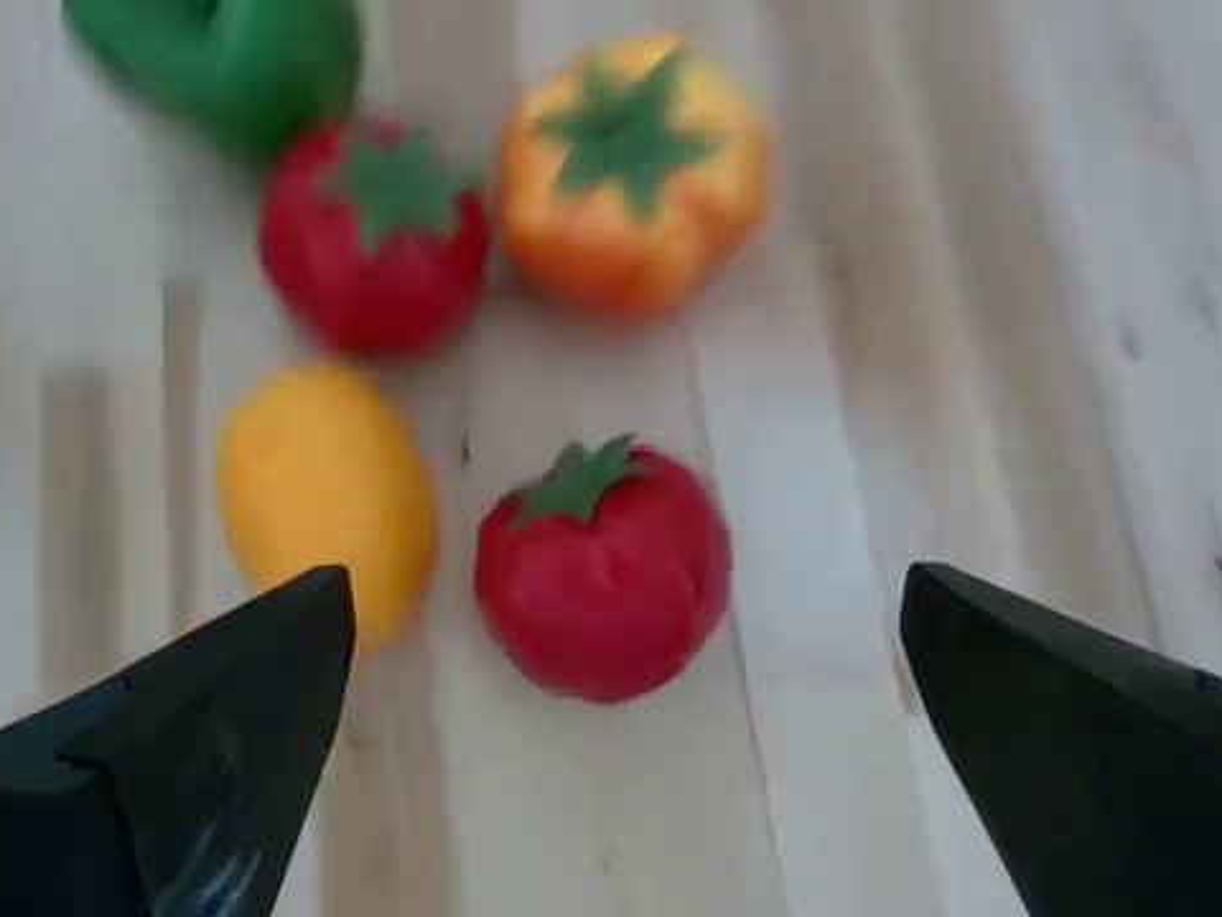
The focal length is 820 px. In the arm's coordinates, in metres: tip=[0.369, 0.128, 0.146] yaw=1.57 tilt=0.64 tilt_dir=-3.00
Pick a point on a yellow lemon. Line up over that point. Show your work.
Yellow lemon: pixel (324, 487)
Spot straight below the gripper: (637, 644)
Offset right in the image ≈ -0.081 m
Offset up in the image ≈ 0.042 m
Image right, in the arm's axes = (cos(yaw), sin(yaw)) = (cos(1.57), sin(1.57)) = (0.001, 1.000)
Image up, in the arm's axes = (-sin(yaw), cos(yaw)) = (-1.000, 0.001)
Move = offset right × image right + offset up × image up = -0.081 × (0.001, 1.000) + 0.042 × (-1.000, 0.001) = (-0.042, -0.081) m
Target = tip + move = (0.369, 0.128) + (-0.042, -0.081) = (0.327, 0.047) m
Length of the move = √((-0.042)² + (-0.081)²) = 0.091 m
Already lined up (within 0.02 m)? 0.091 ≥ 0.02, so no
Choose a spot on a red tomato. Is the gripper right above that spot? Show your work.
Red tomato: pixel (375, 240)
Spot straight below the gripper: (637, 644)
Offset right in the image ≈ -0.067 m
Offset up in the image ≈ 0.105 m
Image right, in the arm's axes = (cos(yaw), sin(yaw)) = (cos(1.57), sin(1.57)) = (0.001, 1.000)
Image up, in the arm's axes = (-sin(yaw), cos(yaw)) = (-1.000, 0.001)
Move = offset right × image right + offset up × image up = -0.067 × (0.001, 1.000) + 0.105 × (-1.000, 0.001) = (-0.105, -0.067) m
Target = tip + move = (0.369, 0.128) + (-0.105, -0.067) = (0.264, 0.061) m
Length of the move = √((-0.105)² + (-0.067)²) = 0.125 m
Lined up (within 0.02 m)? 0.125 ≥ 0.02, so no
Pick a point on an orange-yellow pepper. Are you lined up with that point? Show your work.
Orange-yellow pepper: pixel (635, 138)
Spot straight below the gripper: (637, 644)
Offset right in the image ≈ 0.003 m
Offset up in the image ≈ 0.132 m
Image right, in the arm's axes = (cos(yaw), sin(yaw)) = (cos(1.57), sin(1.57)) = (0.001, 1.000)
Image up, in the arm's axes = (-sin(yaw), cos(yaw)) = (-1.000, 0.001)
Move = offset right × image right + offset up × image up = 0.003 × (0.001, 1.000) + 0.132 × (-1.000, 0.001) = (-0.132, 0.003) m
Target = tip + move = (0.369, 0.128) + (-0.132, 0.003) = (0.237, 0.131) m
Length of the move = √((-0.132)² + 0.003²) = 0.132 m
Lined up (within 0.02 m)? 0.132 ≥ 0.02, so no
